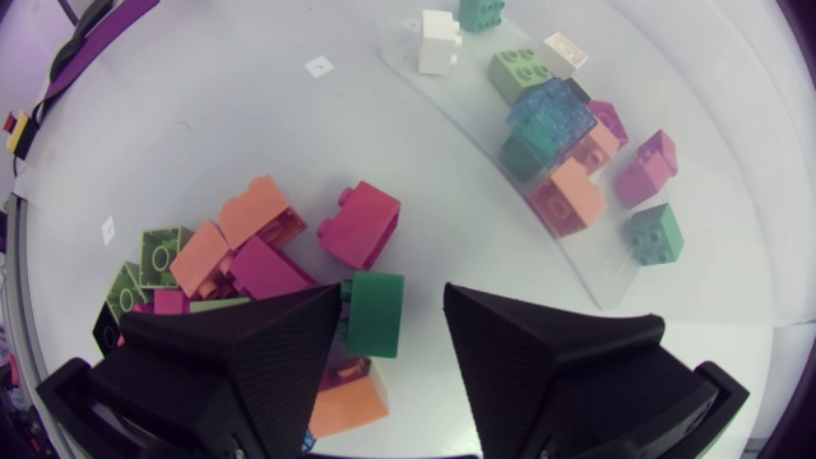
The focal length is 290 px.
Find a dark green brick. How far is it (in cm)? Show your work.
Position in the image: (374, 313)
Edges: (349, 312), (400, 317)
Size in the image = √((400 - 349)² + (317 - 312)²) = 51 px
Real size ≈ 1.9 cm
Depth = focal length × real size / size in the image = 290 × 1.9 / 51 = 10.8 cm
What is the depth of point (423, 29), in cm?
14.3
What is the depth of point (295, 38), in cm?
18.5
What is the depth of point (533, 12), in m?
0.217
